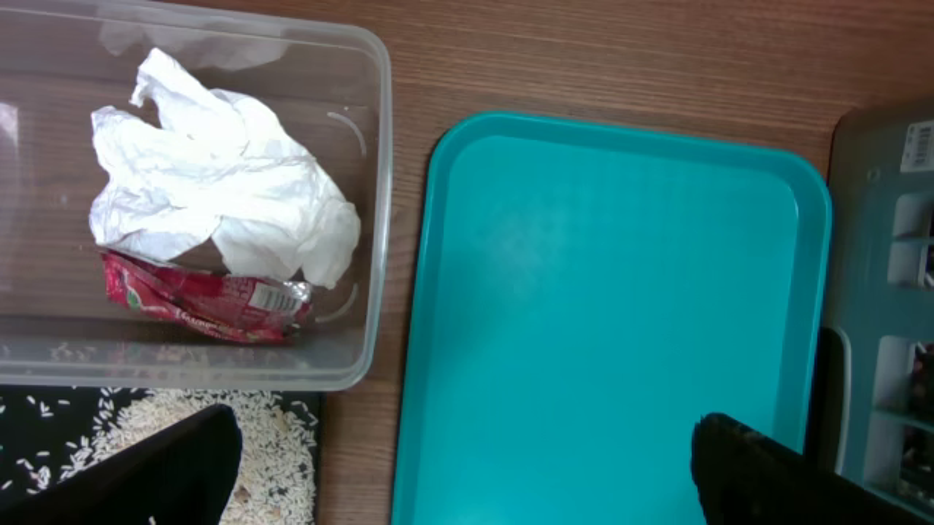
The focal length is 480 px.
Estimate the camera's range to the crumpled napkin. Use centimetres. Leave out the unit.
29.8
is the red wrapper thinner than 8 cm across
Yep.
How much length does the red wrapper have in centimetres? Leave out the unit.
12.4
